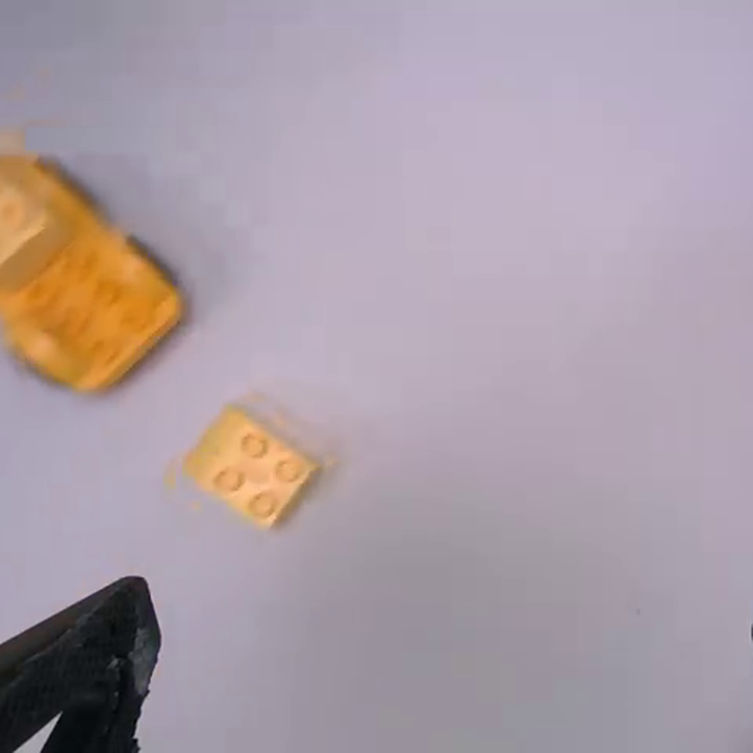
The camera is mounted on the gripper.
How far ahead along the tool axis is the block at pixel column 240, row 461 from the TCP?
roughly 12.5 centimeters
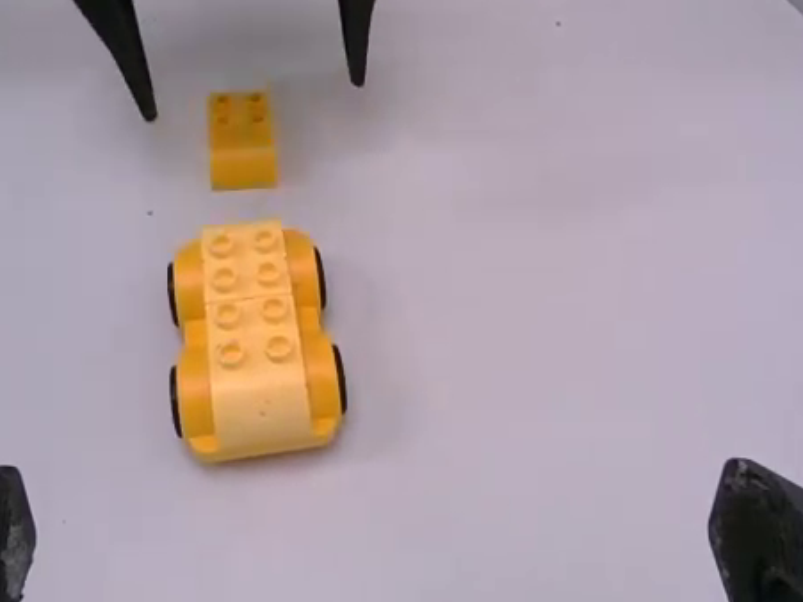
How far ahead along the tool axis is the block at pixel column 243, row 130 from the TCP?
roughly 25.3 centimeters
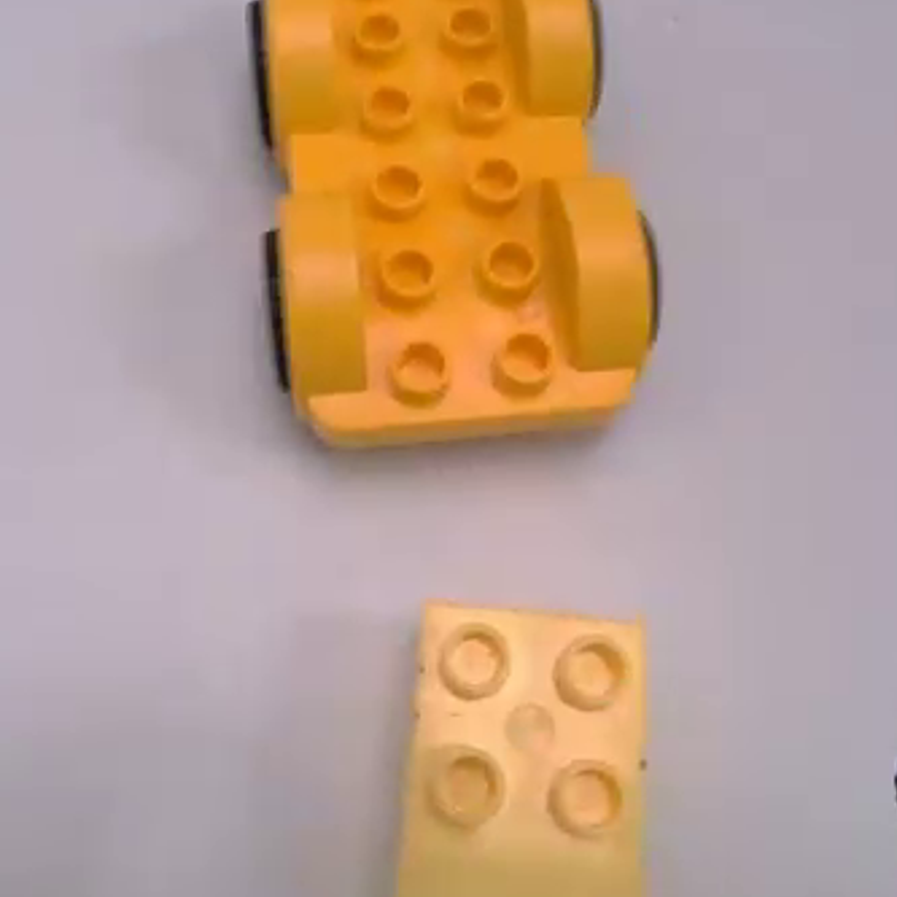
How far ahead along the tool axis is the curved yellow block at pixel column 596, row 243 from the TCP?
roughly 7.8 centimeters
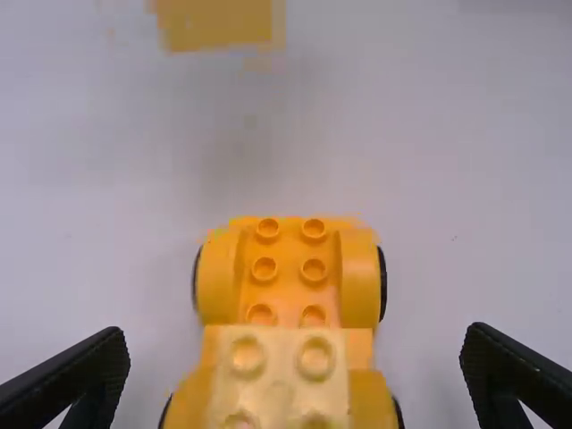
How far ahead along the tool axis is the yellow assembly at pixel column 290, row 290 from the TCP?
roughly 2.0 centimeters
